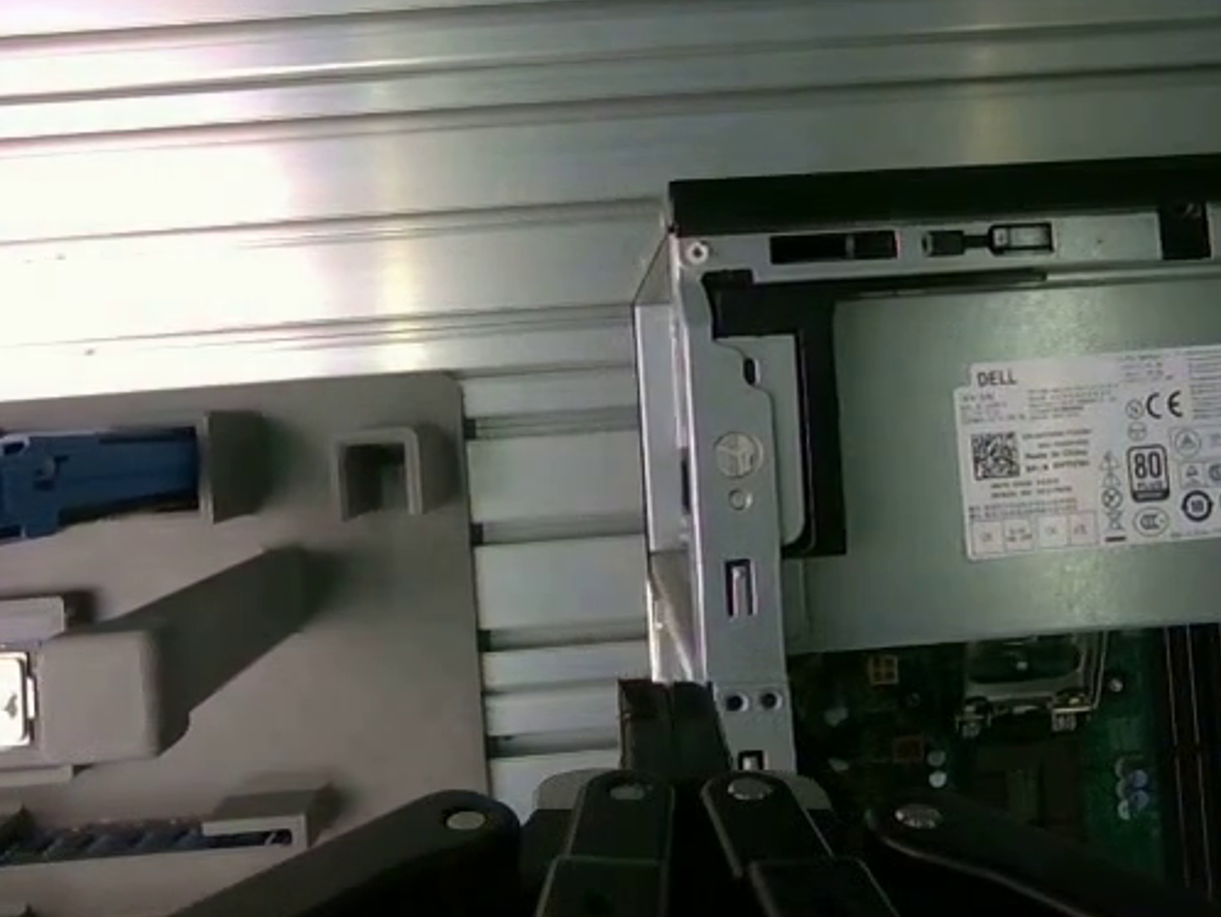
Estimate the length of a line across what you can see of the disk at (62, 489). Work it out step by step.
Real size ~ 2.4 cm
Edges: (56, 434), (66, 527)
Size in pixels = sqrt((66 - 56)**2 + (527 - 434)**2) = 94 px
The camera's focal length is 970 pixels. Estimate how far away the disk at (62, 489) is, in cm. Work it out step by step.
Depth = focal length * real size / size in pixels = 970 * 2.4 / 94 = 24.8 cm
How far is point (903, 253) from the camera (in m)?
0.205
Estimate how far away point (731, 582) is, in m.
0.195
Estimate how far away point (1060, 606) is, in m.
0.212
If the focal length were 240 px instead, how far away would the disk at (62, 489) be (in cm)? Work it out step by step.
Depth = focal length * real size / size in pixels = 240 * 2.4 / 94 = 6.1 cm
